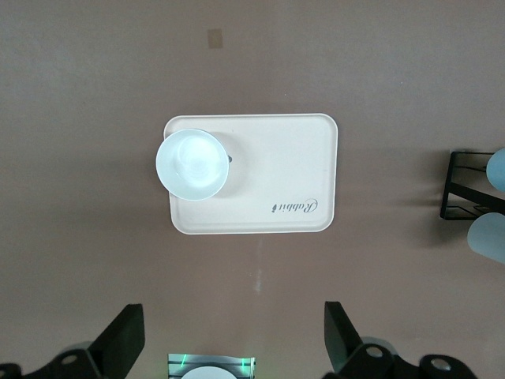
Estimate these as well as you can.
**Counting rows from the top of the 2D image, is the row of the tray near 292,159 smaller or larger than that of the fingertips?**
smaller

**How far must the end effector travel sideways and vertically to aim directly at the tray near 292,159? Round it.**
right 8 centimetres, up 9 centimetres

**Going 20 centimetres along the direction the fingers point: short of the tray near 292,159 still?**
yes

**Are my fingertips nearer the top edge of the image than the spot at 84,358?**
yes

